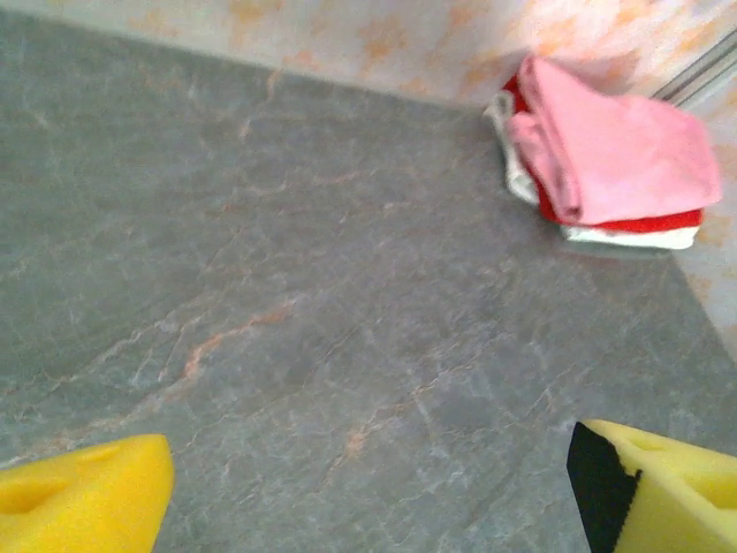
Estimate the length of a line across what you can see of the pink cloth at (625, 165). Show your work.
Physical size ≈ 26.5 cm
Endpoints: (508, 122), (718, 200)
Apparent size = √((718 − 508)² + (200 − 122)²) = 224 px
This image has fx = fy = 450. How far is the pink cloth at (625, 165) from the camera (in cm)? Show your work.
Distance from the camera = focal length × physical size / apparent size = 450 × 26.5 / 224 = 53.2 cm
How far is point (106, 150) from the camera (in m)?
0.31
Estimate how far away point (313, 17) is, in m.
0.43
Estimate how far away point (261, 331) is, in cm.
29.8
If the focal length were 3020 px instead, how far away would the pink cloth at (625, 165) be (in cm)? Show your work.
Distance from the camera = focal length × physical size / apparent size = 3020 × 26.5 / 224 = 357.3 cm
